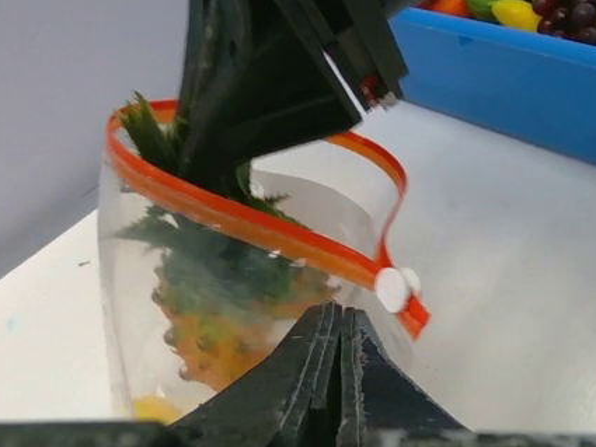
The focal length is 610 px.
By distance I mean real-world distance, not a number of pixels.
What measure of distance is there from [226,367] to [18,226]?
0.530 meters

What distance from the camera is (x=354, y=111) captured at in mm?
242

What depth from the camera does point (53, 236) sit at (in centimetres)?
68.8

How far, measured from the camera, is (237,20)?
7.73 inches

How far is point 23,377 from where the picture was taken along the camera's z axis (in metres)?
0.533

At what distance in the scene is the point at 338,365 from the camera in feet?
0.362

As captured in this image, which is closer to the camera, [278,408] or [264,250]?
[278,408]

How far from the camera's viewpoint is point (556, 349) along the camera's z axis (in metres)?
0.395

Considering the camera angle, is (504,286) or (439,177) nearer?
(504,286)

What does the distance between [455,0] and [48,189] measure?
0.493 metres

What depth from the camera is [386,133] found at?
25.09 inches

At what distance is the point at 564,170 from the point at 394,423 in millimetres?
502

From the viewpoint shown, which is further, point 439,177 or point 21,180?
point 21,180

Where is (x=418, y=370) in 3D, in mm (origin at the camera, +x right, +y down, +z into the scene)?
(85, 103, 416)

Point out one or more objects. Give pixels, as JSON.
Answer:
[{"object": "orange pineapple", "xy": [205, 318]}]

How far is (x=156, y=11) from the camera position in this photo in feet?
2.362

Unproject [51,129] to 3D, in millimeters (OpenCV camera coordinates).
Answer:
(-262, -100, 686)

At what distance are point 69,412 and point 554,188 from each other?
43.7 cm
